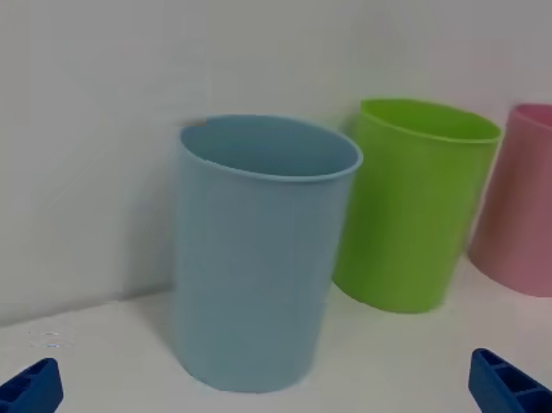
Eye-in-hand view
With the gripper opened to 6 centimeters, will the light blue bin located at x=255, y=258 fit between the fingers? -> no
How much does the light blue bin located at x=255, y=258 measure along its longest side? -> about 26.9 centimeters
